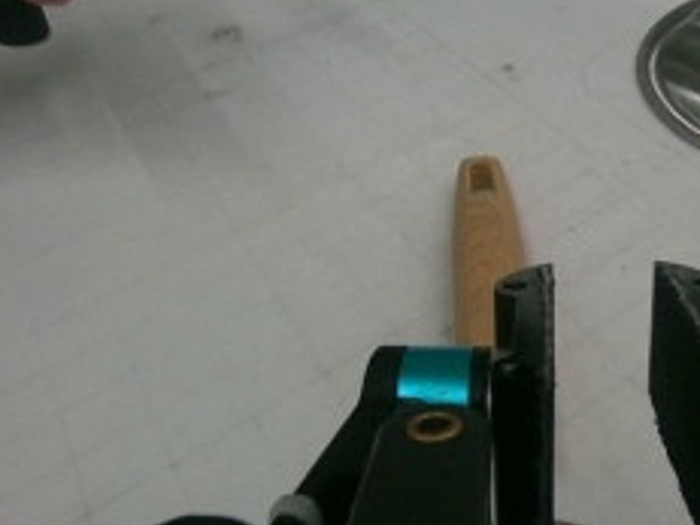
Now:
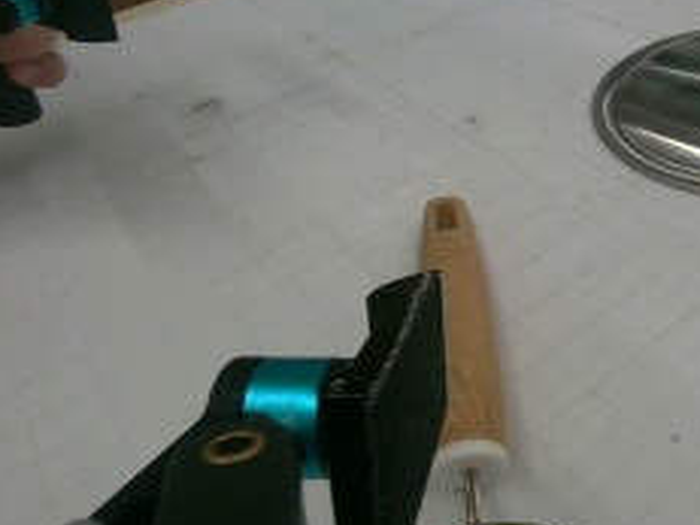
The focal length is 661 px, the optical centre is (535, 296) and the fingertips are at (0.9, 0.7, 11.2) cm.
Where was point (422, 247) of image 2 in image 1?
[456, 209]
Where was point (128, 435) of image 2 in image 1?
[151, 391]
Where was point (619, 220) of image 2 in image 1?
[663, 192]
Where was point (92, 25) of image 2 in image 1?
out of view
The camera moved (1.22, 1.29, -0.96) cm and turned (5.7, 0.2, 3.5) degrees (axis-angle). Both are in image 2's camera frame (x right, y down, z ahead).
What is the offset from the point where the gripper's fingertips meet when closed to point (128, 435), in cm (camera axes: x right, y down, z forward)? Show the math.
In image 1: (151, 391)
Lens distortion: small
Without the rotation = (151, 391) rotated by (-5.7, -0.2, -3.5) degrees = (148, 484)
Parallax in y = 484 - 435 = 49 px
Pixels from centre = 484 - 296 = 188 px
Depth = (focal length · move down - pixels from centre · move ahead) / parallax = (661 · 1.29 - 188 · (-0.96)) / 49 = (852.69 - (-180.48)) / 49 = 1033.17 / 49 = 21.1 cm
Right of the camera = (x - centre x) · depth / focal length = (128 - 535) · 21.1 / 661 = -13.0 cm
Down from the camera = (y - centre y) · depth / focal length = (435 - 296) · 21.1 / 661 = 4.4 cm
From the fingertips = (right, down, depth) - fingertips = (-13.0, 4.4, 21.1) - (0.9, 0.7, 11.2) = (-13.9, 3.7, 9.9) cm
Between the fingers? no
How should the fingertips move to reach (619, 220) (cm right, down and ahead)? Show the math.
In image 1: (663, 192)
Lens distortion: small
Without the rotation = (663, 192) rotated by (-5.7, -0.2, -3.5) degrees = (655, 251)
Parallax in x = 655 - 619 = 36 px
Pixels from centre = 655 - 535 = 120 px
Depth = (focal length · move right - pixels from centre · move ahead) / parallax = (661 · 1.22 - 120 · (-0.96)) / 36 = (806.42 - (-115.2)) / 36 = 921.62 / 36 = 25.6 cm
Right of the camera = (x - centre x) · depth / focal length = (619 - 535) · 25.6 / 661 = 3.3 cm
Down from the camera = (y - centre y) · depth / focal length = (220 - 296) · 25.6 / 661 = -2.9 cm
From the fingertips = (right, down, depth) - fingertips = (3.3, -2.9, 25.6) - (0.9, 0.7, 11.2) = (2.4, -3.6, 14.4) cm
Between the fingers? no
